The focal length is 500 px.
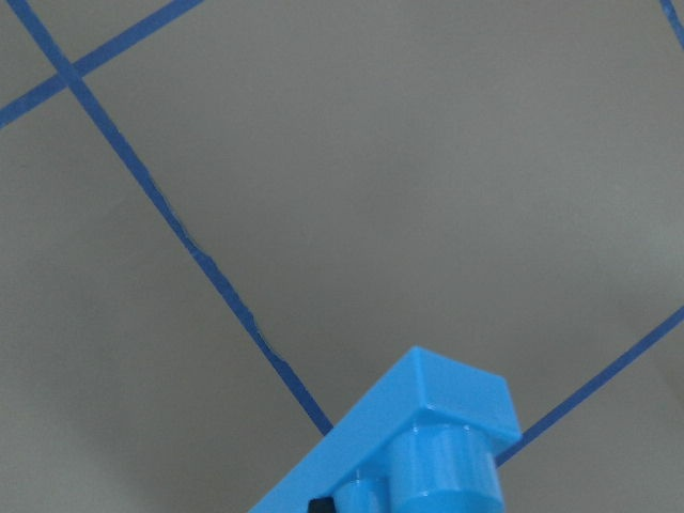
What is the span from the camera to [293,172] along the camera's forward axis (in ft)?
1.122

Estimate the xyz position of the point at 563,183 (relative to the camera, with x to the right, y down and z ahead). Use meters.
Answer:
(0.168, -0.058, 0.377)

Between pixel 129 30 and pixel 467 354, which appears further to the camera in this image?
pixel 467 354

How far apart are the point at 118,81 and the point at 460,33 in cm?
23.6

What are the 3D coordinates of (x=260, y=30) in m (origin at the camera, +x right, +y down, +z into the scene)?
(-0.055, -0.153, 0.332)

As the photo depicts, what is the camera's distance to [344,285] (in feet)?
1.161

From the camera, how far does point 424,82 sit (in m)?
0.354

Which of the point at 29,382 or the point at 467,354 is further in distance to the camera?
the point at 467,354

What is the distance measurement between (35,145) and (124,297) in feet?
0.362

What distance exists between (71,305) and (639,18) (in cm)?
46.2

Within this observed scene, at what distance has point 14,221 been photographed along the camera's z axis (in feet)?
1.032

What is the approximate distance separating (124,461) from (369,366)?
0.179 meters

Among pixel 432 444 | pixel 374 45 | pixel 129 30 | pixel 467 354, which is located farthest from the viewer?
pixel 467 354

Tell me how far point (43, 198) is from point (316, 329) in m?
0.198

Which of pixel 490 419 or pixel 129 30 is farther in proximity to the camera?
pixel 129 30

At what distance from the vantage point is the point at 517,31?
0.363 metres

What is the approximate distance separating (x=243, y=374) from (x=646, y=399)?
0.323 meters

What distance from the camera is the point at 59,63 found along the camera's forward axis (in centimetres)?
31.2

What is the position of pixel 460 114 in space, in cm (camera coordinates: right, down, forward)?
(8.5, -10.5, 36.0)

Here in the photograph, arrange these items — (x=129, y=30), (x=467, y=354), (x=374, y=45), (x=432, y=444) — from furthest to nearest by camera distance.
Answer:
1. (x=467, y=354)
2. (x=374, y=45)
3. (x=129, y=30)
4. (x=432, y=444)

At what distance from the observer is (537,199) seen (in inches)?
14.73

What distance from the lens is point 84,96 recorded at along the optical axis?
316 mm

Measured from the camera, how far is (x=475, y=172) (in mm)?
365
